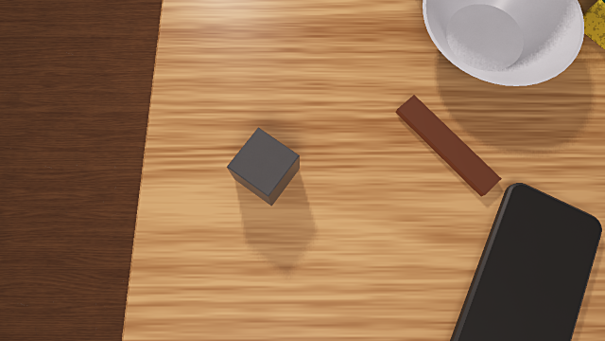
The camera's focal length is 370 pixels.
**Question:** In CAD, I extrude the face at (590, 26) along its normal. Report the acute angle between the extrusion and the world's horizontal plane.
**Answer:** Roughly 0 deg

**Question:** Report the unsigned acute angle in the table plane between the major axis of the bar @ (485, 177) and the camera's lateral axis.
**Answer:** Roughly 49 deg

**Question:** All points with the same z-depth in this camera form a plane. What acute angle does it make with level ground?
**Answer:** Roughly 16 deg

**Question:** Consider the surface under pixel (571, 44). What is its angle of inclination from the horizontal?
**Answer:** Roughly 50 deg

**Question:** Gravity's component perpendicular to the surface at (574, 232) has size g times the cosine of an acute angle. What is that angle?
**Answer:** Roughly 0 deg

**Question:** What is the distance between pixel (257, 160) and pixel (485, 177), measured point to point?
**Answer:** Roughly 0.166 m

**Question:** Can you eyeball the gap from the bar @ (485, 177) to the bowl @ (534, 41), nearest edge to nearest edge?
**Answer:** Roughly 0.034 m

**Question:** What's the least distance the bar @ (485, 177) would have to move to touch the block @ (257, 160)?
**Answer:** Roughly 0.089 m

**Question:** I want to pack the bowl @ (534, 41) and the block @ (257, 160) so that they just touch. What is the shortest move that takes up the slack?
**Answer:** Roughly 0.130 m

